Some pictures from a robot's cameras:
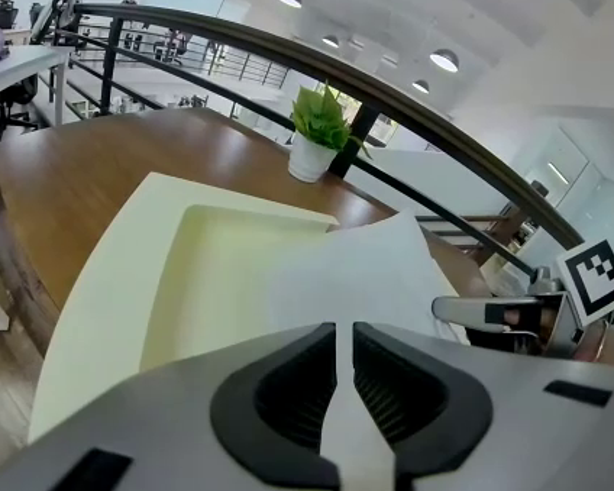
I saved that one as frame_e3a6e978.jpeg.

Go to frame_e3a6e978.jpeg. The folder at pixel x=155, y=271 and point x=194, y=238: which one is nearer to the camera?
The folder at pixel x=155, y=271
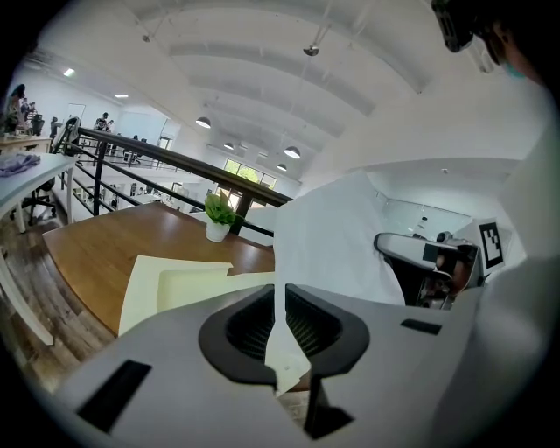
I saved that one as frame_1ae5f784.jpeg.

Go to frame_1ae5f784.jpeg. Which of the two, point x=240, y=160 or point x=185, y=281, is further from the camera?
Point x=240, y=160
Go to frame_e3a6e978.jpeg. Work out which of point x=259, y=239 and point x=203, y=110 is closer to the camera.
Point x=259, y=239
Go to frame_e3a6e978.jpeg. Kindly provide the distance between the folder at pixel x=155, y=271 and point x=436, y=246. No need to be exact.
About 584 mm
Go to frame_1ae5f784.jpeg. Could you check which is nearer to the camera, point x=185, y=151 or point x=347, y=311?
Point x=347, y=311
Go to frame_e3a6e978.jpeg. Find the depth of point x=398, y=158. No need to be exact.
About 1736 mm
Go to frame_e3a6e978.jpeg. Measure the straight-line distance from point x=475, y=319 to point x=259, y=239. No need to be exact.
About 264 mm
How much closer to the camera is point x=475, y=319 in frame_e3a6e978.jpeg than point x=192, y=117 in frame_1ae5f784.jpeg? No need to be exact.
3343 mm
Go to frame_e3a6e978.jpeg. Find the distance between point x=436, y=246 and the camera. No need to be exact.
About 519 mm
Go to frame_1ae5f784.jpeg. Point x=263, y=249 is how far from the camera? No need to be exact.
About 660 mm
